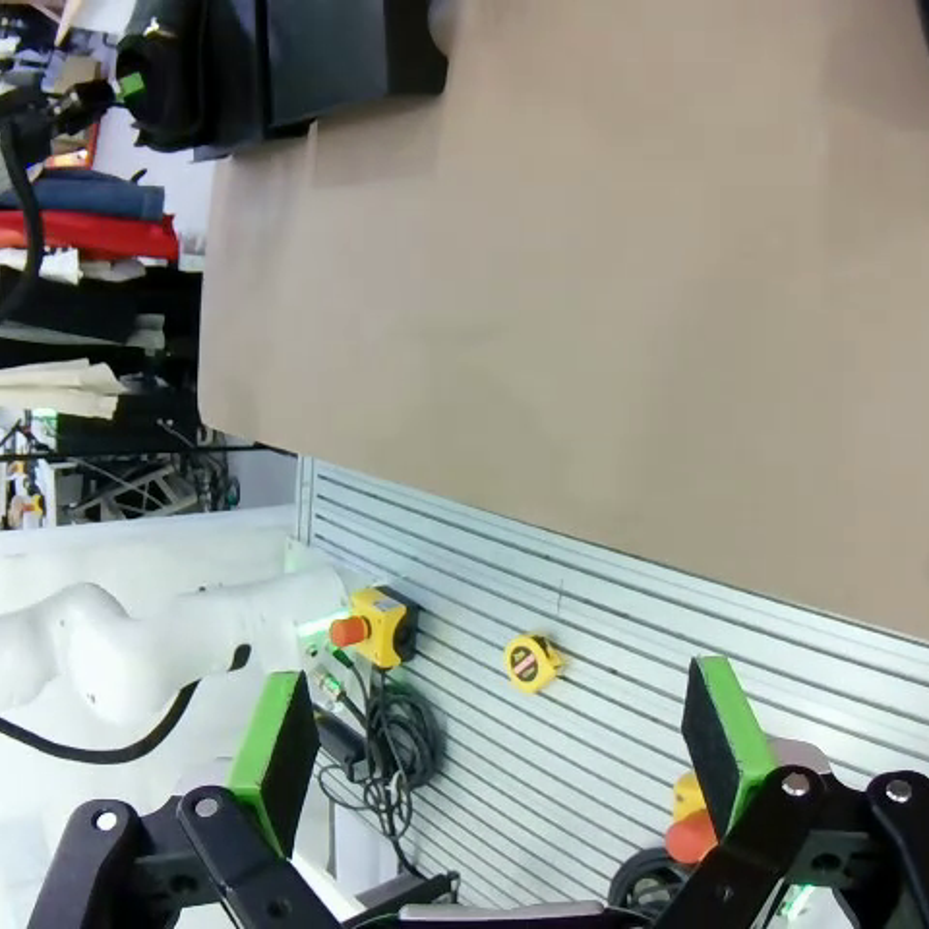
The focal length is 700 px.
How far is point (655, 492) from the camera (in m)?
0.467
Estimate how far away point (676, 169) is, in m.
0.432
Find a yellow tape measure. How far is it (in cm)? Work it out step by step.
Location: (533, 662)
Opposite edges: (515, 638), (545, 683)
Size in pixels = √((545 - 515)² + (683 - 638)²) = 54 px
Actual size ≈ 5.7 cm
Distance = focal length × actual size / size in pixels = 700 × 5.7 / 54 = 73.9 cm
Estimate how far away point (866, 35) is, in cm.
32.4
